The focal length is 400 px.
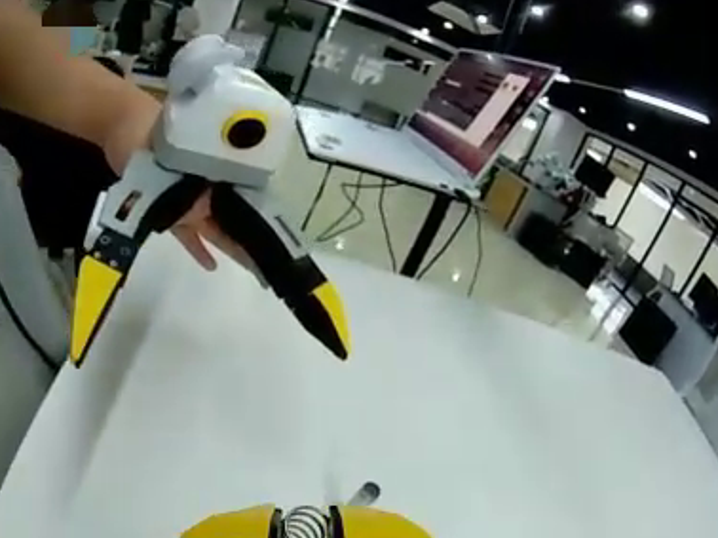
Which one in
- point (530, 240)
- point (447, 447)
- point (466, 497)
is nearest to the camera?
point (466, 497)

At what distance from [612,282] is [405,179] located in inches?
214.66

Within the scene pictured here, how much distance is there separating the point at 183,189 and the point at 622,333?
4.93 m

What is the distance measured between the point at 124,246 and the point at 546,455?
438 millimetres

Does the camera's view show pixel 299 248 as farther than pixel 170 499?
Yes

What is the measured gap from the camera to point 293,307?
25.3 centimetres

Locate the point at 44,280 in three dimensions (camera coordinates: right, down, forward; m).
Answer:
(-0.233, -0.001, 0.236)

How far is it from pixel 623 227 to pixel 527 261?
1.97 metres

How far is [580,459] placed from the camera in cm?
39.6

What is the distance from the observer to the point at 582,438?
43.4 cm

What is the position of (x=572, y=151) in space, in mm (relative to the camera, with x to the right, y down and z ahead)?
(3319, -1901, 5428)

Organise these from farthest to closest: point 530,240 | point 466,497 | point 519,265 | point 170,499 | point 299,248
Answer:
point 530,240 → point 519,265 → point 466,497 → point 299,248 → point 170,499

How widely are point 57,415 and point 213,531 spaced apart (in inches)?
8.29

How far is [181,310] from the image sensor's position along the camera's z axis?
0.35 metres

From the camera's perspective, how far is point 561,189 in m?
4.82

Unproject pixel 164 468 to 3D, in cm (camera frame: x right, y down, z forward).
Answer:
(-12.1, 12.4, 21.0)

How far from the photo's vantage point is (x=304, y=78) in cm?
512.8

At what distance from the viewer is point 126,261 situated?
0.578ft

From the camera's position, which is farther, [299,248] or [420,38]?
[420,38]

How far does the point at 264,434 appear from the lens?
270 millimetres

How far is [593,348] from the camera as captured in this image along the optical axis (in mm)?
733

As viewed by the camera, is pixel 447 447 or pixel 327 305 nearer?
pixel 327 305

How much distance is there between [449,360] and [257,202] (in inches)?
12.04
